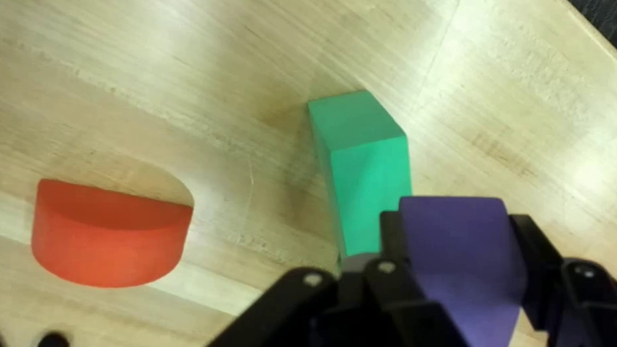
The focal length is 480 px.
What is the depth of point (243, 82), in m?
0.266
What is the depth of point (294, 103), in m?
0.278
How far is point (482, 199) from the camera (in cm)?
16.6
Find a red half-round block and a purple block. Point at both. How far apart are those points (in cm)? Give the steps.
Red half-round block: at (109, 236), depth ~ 24.8 cm
Purple block: at (469, 269), depth ~ 14.3 cm
Gap across the image ~ 16.3 cm
Depth gap = 24.8 - 14.3 = 10.5 cm
Straight-line distance = sqrt(gap across the image**2 + depth gap**2) = sqrt(16.3**2 + 10.5**2) = 19.4 cm
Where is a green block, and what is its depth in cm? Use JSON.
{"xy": [360, 138], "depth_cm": 22.0}
